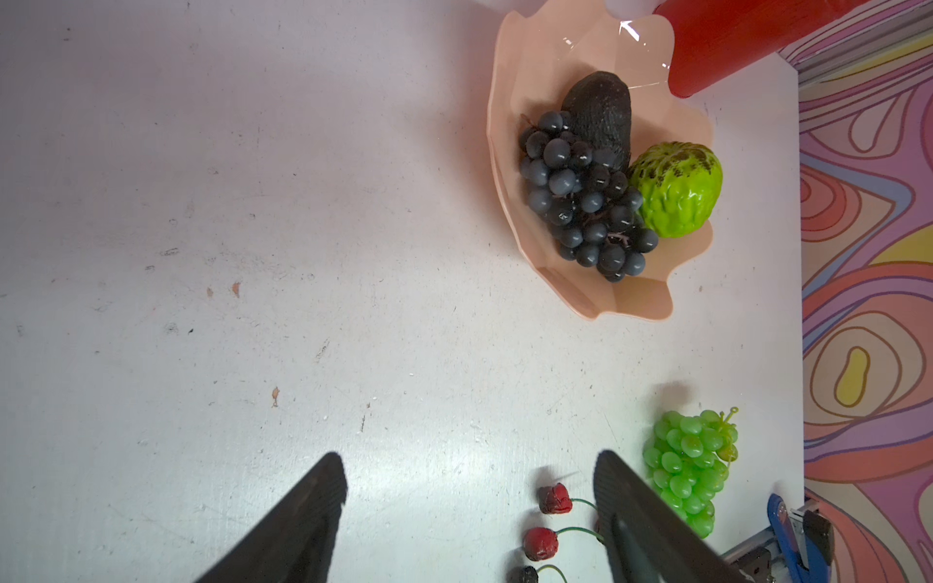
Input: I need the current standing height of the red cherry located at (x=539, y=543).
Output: 21 mm
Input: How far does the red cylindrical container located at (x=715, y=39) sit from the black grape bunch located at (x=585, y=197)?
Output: 256 mm
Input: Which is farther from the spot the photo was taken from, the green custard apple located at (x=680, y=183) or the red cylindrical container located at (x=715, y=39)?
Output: the red cylindrical container
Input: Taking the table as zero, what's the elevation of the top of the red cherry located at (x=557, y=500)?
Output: 22 mm
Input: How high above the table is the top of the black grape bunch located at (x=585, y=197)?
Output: 74 mm
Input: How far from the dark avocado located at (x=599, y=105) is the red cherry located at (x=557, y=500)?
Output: 299 mm
